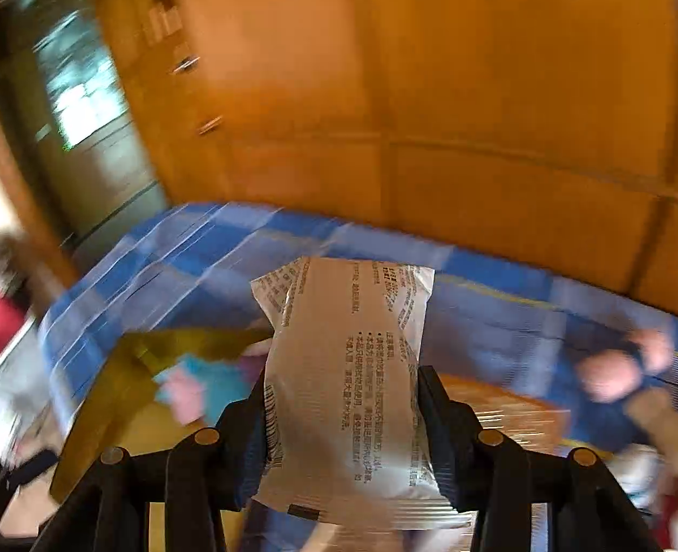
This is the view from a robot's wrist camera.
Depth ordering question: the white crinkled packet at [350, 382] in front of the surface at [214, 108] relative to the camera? yes
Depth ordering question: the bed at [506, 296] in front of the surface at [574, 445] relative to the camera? no
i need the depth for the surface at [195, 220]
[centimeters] The camera is 73 centimeters from the surface at [195, 220].
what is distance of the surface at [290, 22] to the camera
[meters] Depth: 0.38 meters.
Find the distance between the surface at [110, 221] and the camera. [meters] I'd say 2.74 meters.
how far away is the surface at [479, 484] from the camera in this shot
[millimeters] Somewhere near 62 millimeters.
